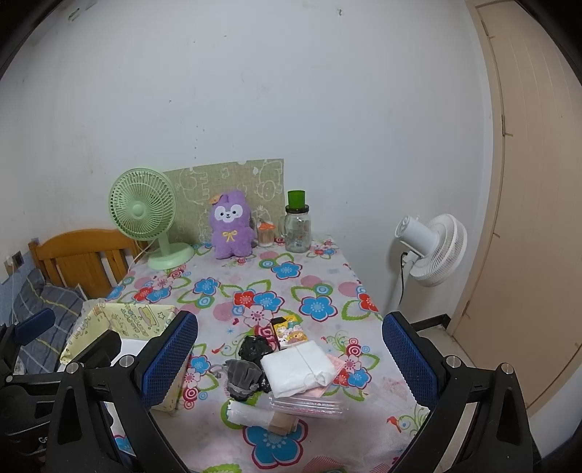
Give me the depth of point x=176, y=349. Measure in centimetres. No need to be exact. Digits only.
8

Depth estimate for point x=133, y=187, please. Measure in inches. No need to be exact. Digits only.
19

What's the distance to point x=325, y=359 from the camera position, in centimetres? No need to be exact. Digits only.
28

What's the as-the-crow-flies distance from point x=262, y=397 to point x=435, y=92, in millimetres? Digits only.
1135

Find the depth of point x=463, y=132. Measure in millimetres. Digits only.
683

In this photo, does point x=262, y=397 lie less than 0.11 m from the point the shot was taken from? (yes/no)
No.

